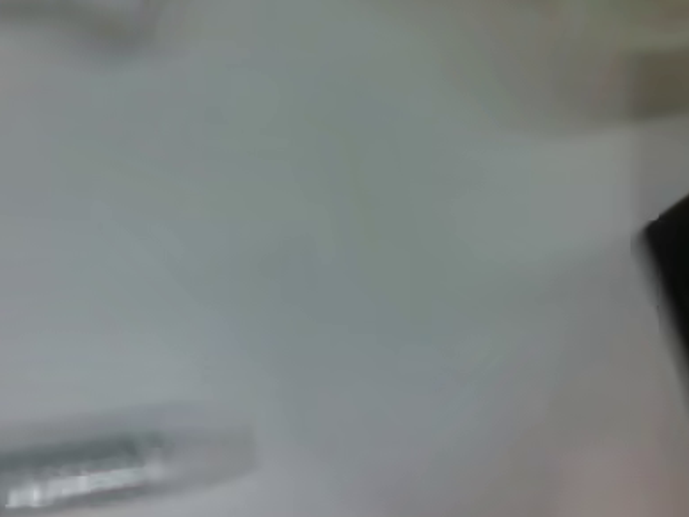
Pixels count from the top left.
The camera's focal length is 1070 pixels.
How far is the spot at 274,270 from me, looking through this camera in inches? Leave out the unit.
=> 10.2
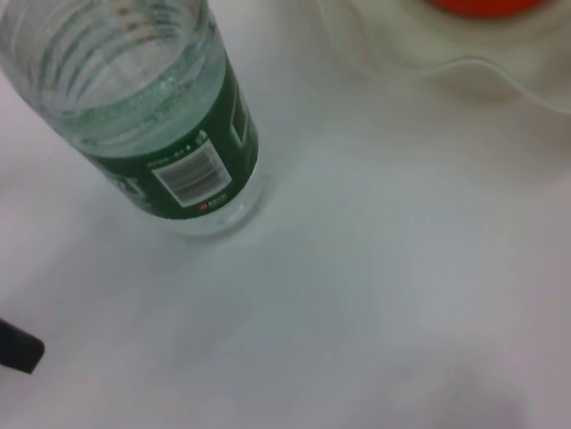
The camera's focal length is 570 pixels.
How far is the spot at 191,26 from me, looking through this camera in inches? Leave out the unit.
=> 6.2
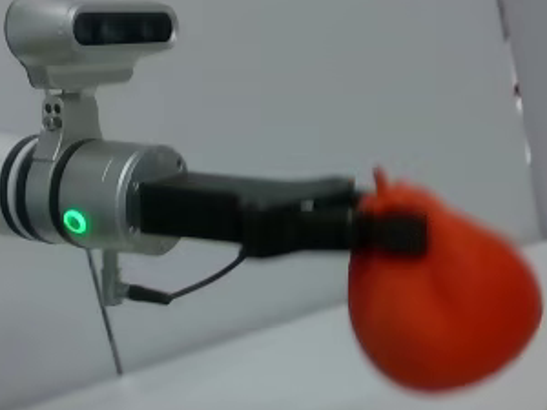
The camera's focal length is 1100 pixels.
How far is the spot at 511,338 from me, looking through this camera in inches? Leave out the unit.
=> 19.0
